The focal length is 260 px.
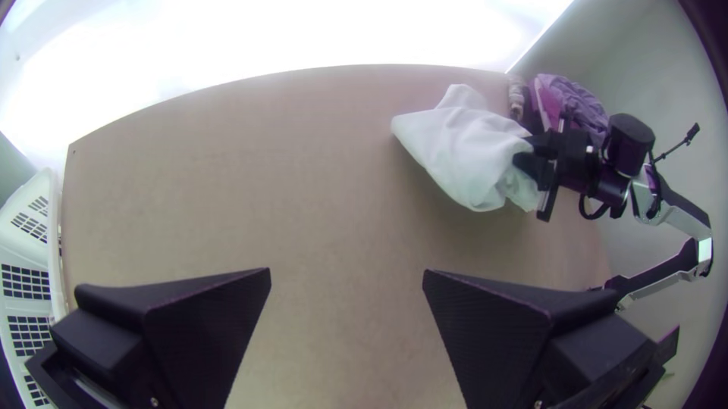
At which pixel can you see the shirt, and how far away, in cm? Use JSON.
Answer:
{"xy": [462, 152], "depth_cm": 31.0}

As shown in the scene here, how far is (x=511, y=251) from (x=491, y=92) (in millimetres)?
409

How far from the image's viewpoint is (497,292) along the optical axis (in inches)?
2.42

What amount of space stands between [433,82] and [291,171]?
369 millimetres

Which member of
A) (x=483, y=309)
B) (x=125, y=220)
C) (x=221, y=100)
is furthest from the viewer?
(x=221, y=100)

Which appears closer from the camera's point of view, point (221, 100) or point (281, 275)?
point (281, 275)

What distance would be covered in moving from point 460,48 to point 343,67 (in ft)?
1.932

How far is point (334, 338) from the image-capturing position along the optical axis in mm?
289

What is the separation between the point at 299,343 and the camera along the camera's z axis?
0.278 metres

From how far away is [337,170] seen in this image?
14.33 inches

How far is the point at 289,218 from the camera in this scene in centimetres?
32.6

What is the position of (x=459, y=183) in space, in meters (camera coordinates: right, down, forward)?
(0.144, -0.033, 0.308)

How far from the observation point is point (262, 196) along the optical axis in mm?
327

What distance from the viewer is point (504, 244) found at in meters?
0.395

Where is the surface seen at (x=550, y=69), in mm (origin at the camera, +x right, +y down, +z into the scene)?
(879, -604, 740)

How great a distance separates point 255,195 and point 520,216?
46.9 cm

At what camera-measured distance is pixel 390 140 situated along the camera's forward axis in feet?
1.326

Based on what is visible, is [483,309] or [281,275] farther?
[281,275]
